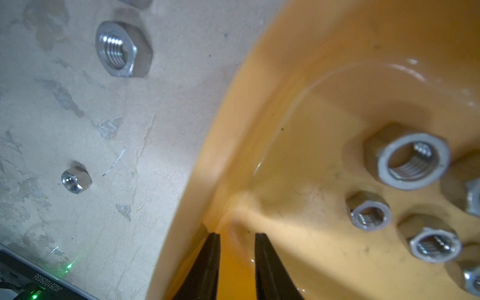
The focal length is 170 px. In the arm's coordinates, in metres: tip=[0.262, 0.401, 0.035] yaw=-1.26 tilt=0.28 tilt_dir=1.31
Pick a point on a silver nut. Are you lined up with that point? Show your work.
Silver nut: pixel (75, 177)
Spot straight below the gripper: (245, 219)
Error right in the picture ≈ -0.143 m
Error up in the picture ≈ 0.012 m
Picture right, in the arm's axes = (cos(yaw), sin(yaw)) = (cos(-1.26), sin(-1.26)) = (0.306, -0.952)
Picture up, in the arm's axes = (-sin(yaw), cos(yaw)) = (0.952, 0.306)
Move = error right × picture right + error up × picture up = -0.143 × (0.306, -0.952) + 0.012 × (0.952, 0.306) = (-0.032, 0.140) m
New position = tip + move = (0.262, 0.401) + (-0.032, 0.140) = (0.230, 0.541) m
Distance to move = √((-0.032)² + 0.140²) = 0.144 m
Lined up (within 0.02 m)? 0.144 ≥ 0.02, so no
